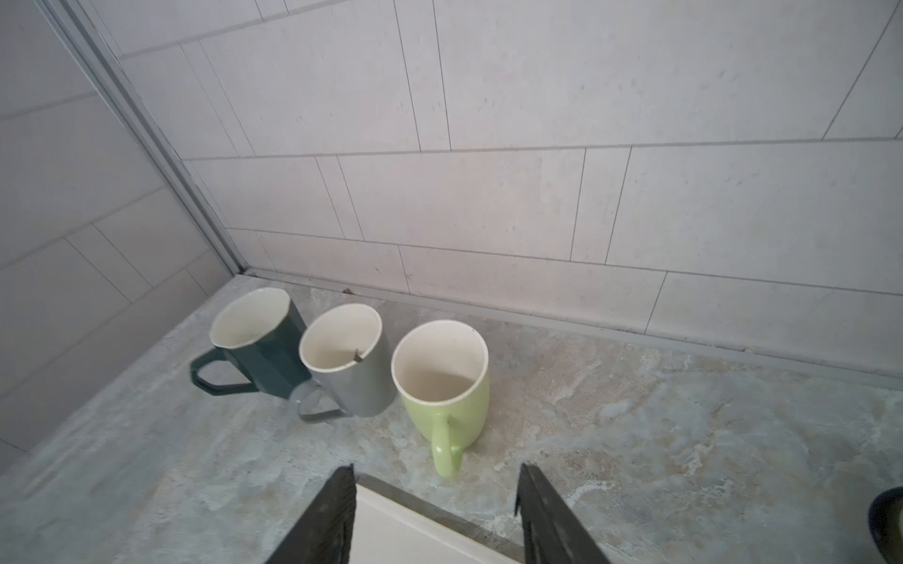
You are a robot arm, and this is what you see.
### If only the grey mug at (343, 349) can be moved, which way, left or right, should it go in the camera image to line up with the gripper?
right

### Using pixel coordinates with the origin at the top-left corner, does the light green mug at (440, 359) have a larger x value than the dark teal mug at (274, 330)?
yes

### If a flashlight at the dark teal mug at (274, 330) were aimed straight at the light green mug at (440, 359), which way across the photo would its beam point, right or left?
right

